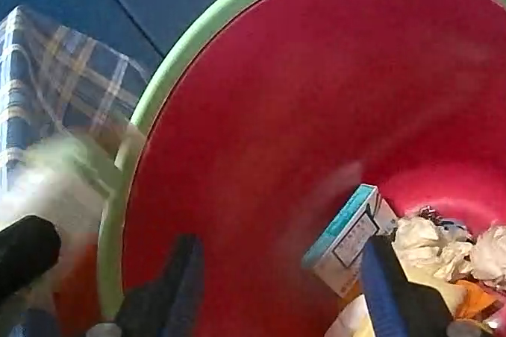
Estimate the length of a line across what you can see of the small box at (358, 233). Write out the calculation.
Actual size ≈ 8.8 cm
Endpoints: (322, 280), (385, 200)
Size in the image = √((385 - 322)² + (280 - 200)²) = 102 px
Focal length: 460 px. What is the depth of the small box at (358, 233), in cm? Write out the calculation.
Depth = focal length · actual size / size in the image = 460 · 8.8 / 102 = 39.7 cm
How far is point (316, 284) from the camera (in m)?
0.368
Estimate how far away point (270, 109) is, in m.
0.306
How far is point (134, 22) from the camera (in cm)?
90.1
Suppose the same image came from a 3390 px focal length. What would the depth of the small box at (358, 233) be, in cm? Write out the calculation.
Depth = focal length · actual size / size in the image = 3390 · 8.8 / 102 = 292.5 cm
